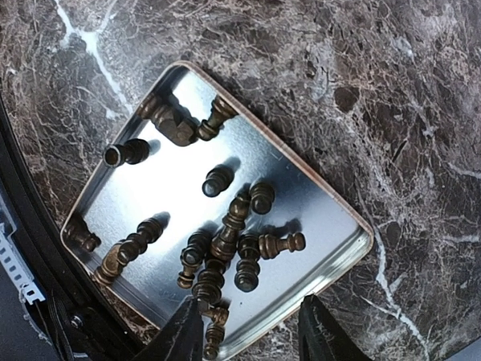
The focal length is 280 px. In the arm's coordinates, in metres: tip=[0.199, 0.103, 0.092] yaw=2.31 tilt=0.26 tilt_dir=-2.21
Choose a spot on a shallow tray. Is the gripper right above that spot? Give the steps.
Shallow tray: at (152, 200)
Going straight down, the gripper lands at: (257, 225)
Gap right in the image ≈ -0.070 m
Gap up in the image ≈ 0.015 m
Image right, in the arm's axes = (cos(yaw), sin(yaw)) = (cos(2.31), sin(2.31)) = (-0.674, 0.739)
Image up, in the arm's axes = (-sin(yaw), cos(yaw)) = (-0.739, -0.674)
Move = gap right · image right + gap up · image up = -0.070 · (-0.674, 0.739) + 0.015 · (-0.739, -0.674) = (0.036, -0.062) m
Target = tip + move = (0.199, 0.103) + (0.036, -0.062) = (0.235, 0.041) m
Length of the move = √(0.036² + (-0.062)²) = 0.072 m
Lined up (within 0.02 m)? 0.072 ≥ 0.02, so no
